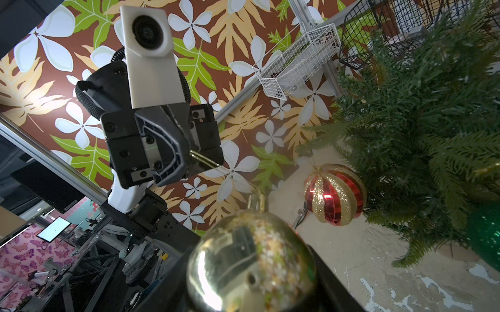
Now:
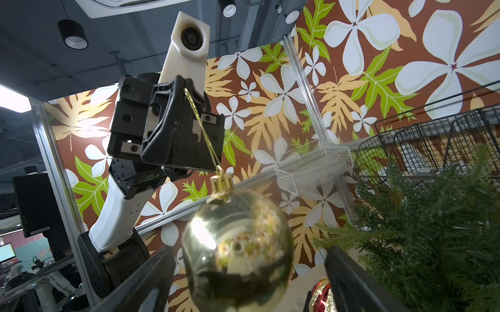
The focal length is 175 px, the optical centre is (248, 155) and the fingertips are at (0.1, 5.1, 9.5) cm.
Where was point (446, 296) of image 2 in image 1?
[416, 155]
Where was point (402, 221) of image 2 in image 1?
[383, 100]
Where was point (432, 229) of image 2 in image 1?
[410, 101]
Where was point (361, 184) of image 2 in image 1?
[344, 71]
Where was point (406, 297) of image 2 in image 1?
[381, 167]
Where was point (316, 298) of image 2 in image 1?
[306, 188]
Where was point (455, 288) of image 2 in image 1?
[424, 146]
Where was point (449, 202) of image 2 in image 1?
[430, 69]
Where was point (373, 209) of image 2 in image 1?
[356, 95]
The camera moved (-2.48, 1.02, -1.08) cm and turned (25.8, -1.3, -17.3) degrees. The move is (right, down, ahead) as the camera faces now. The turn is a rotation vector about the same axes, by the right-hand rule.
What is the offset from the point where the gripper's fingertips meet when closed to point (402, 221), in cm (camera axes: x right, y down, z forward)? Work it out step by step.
In image 1: (383, 100)
Lens distortion: small
Corrected for the turn = (383, 100) rotated by (-25.8, 1.3, 17.3) degrees = (390, 224)
Parallax in x = 390 - 402 = -12 px
Pixels from centre = 390 - 248 = 142 px
Depth = (focal length * move right - pixels from centre * move ahead) / parallax = (175 * (-2.48) - 142 * (-1.08)) / (-12) = (-434 - (-153.36)) / (-12) = -280.64 / (-12) = 23.4 cm
Right of the camera: about 20.5 cm
Down from the camera: about 8.3 cm
From the fingertips = (right, down, depth) - fingertips = (20.5, 8.3, 23.4) - (0.1, 5.1, 9.5) = (20.4, 3.2, 13.9) cm
Between the fingers? no
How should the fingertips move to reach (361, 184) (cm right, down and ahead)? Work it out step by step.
In image 1: (344, 71)
Lens distortion: small, but non-square pixels can throw off triangulation
Estimated depth: about 26.2 cm
Right of the camera: about 16.9 cm
Down from the camera: about 4.1 cm
From the fingertips = (right, down, depth) - fingertips = (16.9, 4.1, 26.2) - (0.1, 5.1, 9.5) = (16.8, -1.0, 16.7) cm
Between the fingers? no
